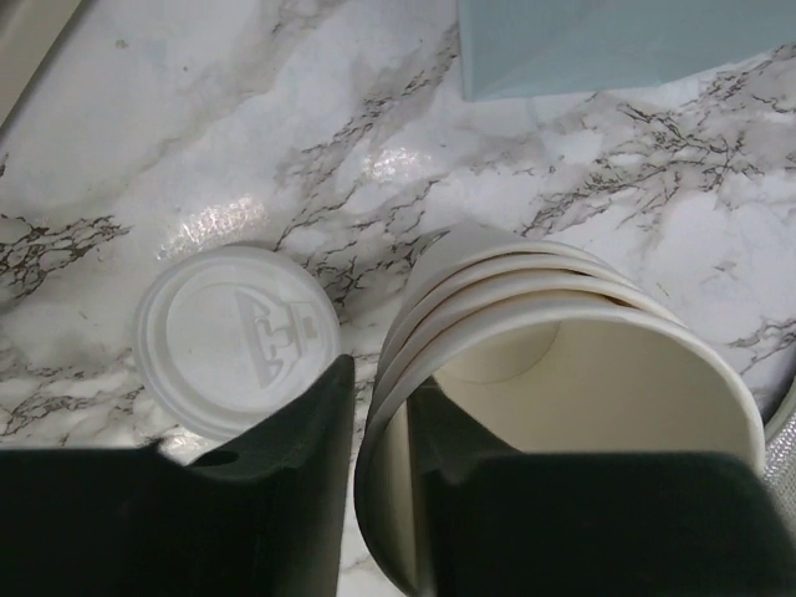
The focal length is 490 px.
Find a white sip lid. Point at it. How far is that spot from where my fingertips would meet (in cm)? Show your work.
Where the fingertips would meet: pixel (380, 366), depth ≈ 14.9 cm
White sip lid: pixel (236, 338), depth ≈ 23.0 cm
Forward = object depth - fingertip depth = 23.0 - 14.9 = 8.1 cm
Right of the fingertips ≈ -7.2 cm
Down from the fingertips ≈ -0.2 cm
Straight-line distance = sqrt(forward^2 + right^2 + down^2) = sqrt(8.1^2 + (-7.2)^2 + (-0.2)^2) = 10.8 cm
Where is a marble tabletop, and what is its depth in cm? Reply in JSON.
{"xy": [187, 112], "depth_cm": 22.4}
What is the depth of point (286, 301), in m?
0.22
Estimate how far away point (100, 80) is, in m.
0.22
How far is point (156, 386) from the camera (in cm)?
22.6
